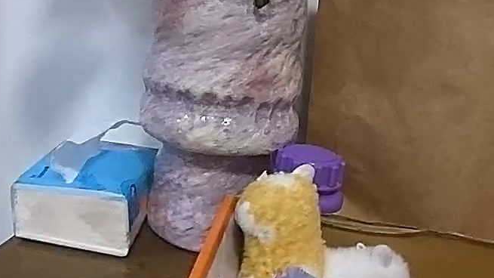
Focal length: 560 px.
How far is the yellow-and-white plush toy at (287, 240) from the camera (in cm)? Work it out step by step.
Actual size ≈ 5.1 cm
Endpoints: (244, 243), (322, 239)
Size in pixels = √((322 − 244)² + (243 − 239)²) = 78 px
Distance = focal length × actual size / size in pixels = 560 × 5.1 / 78 = 36.6 cm
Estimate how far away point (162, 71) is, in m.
0.42
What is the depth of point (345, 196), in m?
0.47
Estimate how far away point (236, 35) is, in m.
0.39
